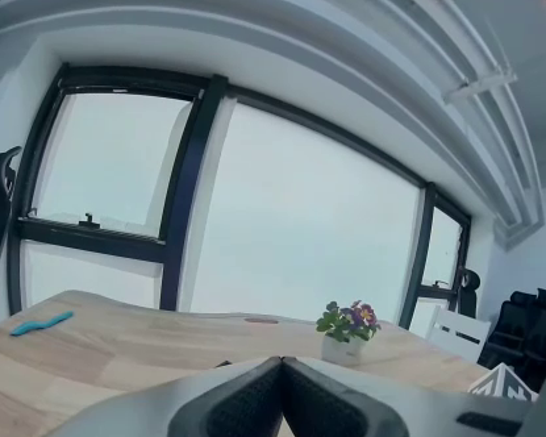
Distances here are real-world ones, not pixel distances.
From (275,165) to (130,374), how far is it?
1.024 m

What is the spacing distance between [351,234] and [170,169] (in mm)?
1063

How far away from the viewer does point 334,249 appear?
3.724ft

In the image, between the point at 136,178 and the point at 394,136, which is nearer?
the point at 136,178

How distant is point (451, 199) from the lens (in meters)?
1.471

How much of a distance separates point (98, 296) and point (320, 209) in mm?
1088

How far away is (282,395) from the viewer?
7.7 cm

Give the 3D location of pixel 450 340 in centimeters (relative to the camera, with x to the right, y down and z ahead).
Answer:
(103.2, 63.8, 75.5)

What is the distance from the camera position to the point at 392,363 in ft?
1.305

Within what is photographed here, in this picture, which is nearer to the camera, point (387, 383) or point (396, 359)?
point (387, 383)

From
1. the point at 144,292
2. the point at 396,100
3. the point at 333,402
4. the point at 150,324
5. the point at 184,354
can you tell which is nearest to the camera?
the point at 333,402

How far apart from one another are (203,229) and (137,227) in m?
0.316

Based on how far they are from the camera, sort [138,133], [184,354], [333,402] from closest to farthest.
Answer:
1. [333,402]
2. [184,354]
3. [138,133]

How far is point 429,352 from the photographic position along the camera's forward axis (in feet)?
1.576

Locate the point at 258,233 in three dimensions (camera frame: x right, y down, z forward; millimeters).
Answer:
(-74, 75, 1007)

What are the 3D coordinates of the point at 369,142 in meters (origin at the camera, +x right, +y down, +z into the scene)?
(0.603, -0.503, 1.205)

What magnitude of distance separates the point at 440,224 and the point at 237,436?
2047 millimetres

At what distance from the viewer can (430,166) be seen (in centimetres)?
117.2

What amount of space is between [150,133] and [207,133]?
29.2cm

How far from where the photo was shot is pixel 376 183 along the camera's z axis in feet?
4.167

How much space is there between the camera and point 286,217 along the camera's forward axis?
3.464 ft

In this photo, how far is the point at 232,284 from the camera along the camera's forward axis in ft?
3.109

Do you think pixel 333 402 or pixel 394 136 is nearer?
pixel 333 402
